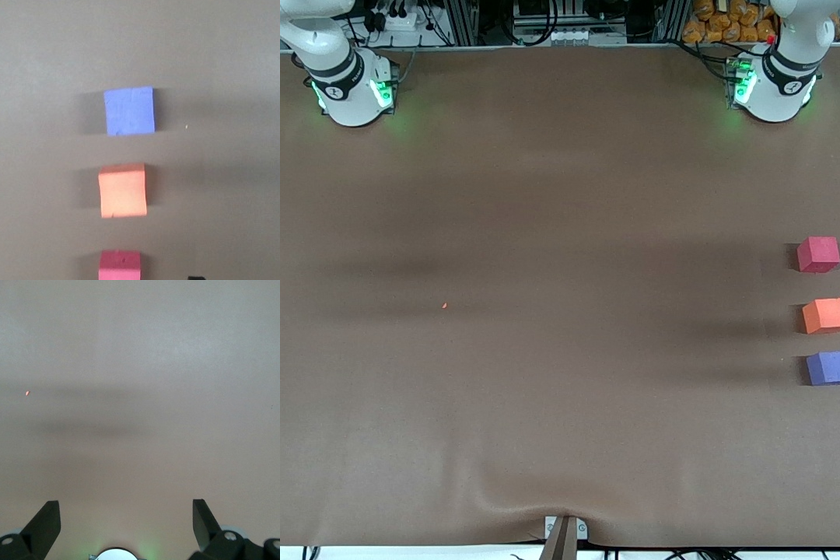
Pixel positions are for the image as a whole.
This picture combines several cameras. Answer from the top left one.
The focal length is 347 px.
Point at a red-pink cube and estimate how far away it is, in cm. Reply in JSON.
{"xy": [119, 278], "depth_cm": 49.3}
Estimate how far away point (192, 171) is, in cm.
51.3
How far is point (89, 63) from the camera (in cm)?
48.8
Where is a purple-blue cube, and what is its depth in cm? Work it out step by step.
Pixel: (128, 110)
Edge pixels: (105, 113), (153, 109)
Size in pixels = √((153 - 105)² + (113 - 109)²) = 48 px
Physical size ≈ 6.1 cm
Distance from the camera = focal length × physical size / size in pixels = 347 × 6.1 / 48 = 44.1 cm
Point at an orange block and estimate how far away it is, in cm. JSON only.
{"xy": [123, 190], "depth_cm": 46.6}
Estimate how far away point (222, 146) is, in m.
0.503
